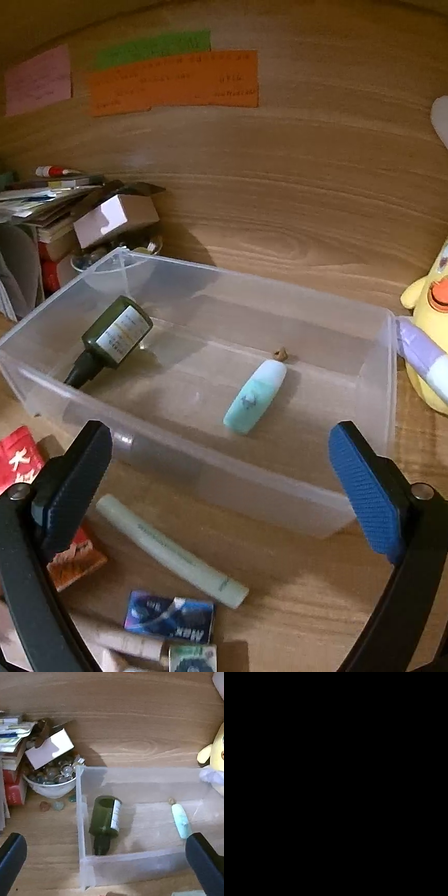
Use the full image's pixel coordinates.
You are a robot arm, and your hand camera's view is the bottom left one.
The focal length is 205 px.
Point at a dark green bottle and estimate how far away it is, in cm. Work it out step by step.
Location: (105, 819)
Edge pixels: (90, 824), (118, 827)
Size in pixels = sqrt((118 - 90)^2 + (827 - 824)^2) = 28 px
Physical size ≈ 3.8 cm
Distance = focal length * physical size / size in pixels = 205 * 3.8 / 28 = 27.8 cm
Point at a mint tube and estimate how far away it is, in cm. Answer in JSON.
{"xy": [180, 821], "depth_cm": 31.4}
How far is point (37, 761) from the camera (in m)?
0.308
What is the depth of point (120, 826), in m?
0.319
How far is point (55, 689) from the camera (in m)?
0.324
